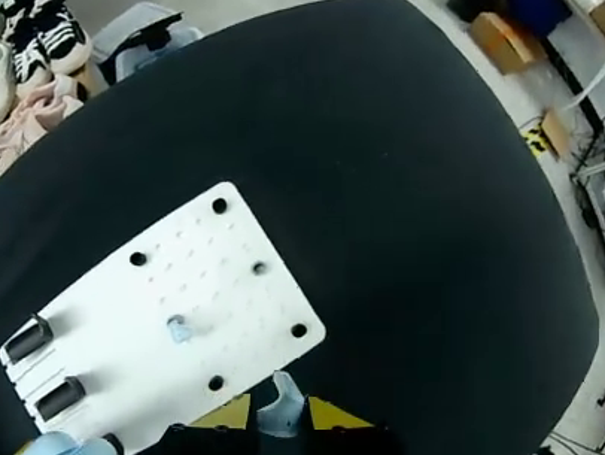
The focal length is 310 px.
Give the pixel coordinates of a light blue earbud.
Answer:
(280, 408)

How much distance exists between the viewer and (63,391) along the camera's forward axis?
0.179m

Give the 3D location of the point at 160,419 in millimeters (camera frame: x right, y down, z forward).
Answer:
(-120, 159, 209)

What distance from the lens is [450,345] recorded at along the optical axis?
0.277 metres

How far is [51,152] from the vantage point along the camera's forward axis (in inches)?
9.71

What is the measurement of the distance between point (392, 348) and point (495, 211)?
20.3 centimetres

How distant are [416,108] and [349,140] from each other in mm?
102

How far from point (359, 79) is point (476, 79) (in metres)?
0.192

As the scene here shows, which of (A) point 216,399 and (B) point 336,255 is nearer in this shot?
(A) point 216,399

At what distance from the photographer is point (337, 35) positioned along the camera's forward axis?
0.332m

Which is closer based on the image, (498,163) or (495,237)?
(495,237)

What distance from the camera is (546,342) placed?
0.306 metres

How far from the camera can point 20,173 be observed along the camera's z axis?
9.28 inches

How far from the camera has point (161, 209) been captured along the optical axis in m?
0.254

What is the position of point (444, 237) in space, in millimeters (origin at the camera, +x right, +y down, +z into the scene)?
(144, 6, 297)

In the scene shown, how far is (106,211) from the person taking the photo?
24.5 cm

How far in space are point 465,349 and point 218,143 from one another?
319mm

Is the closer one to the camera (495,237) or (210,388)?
(210,388)
